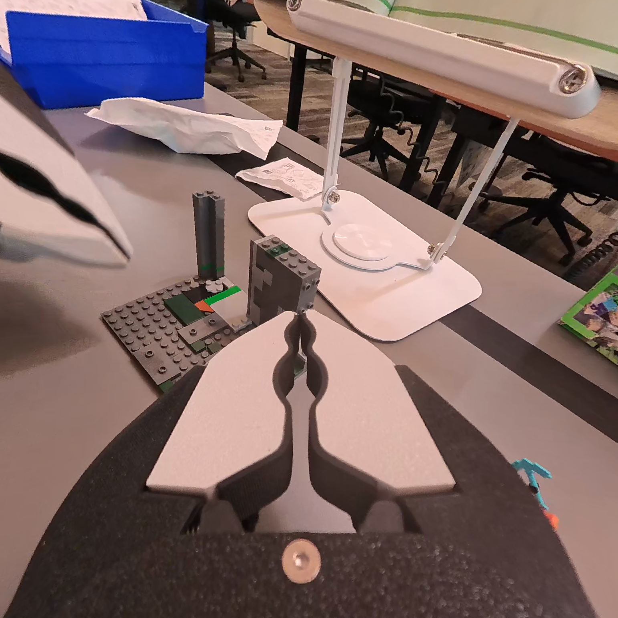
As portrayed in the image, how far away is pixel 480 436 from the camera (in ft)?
0.240

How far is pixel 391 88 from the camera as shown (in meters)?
1.735

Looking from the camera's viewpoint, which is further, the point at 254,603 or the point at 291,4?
the point at 291,4

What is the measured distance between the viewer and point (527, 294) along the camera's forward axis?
1.138ft

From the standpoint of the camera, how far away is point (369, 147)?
230.2cm

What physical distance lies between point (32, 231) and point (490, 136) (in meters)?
1.596

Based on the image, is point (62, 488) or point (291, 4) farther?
point (291, 4)

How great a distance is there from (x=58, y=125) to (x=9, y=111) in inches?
14.55

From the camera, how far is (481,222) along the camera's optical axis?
6.968 feet

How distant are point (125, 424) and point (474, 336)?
276mm

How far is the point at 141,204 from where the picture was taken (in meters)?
0.344

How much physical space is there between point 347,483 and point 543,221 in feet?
9.032

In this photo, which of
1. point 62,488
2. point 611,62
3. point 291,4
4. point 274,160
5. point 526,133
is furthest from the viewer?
point 526,133

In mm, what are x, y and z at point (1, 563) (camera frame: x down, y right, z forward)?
(110, -133, 126)

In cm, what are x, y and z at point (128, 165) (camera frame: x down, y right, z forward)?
(-17.0, -22.0, 40.0)

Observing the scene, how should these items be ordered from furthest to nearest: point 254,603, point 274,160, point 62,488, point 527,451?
point 274,160, point 527,451, point 62,488, point 254,603

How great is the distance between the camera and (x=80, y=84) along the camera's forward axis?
483 millimetres

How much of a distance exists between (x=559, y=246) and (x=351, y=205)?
2.190 metres

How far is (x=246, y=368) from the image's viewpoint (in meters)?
0.093

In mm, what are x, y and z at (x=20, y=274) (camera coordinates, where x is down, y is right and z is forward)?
(-25, -224, 246)

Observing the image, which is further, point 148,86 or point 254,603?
point 148,86

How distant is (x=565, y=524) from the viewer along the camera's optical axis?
0.181 m

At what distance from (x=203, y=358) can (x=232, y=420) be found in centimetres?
15.1
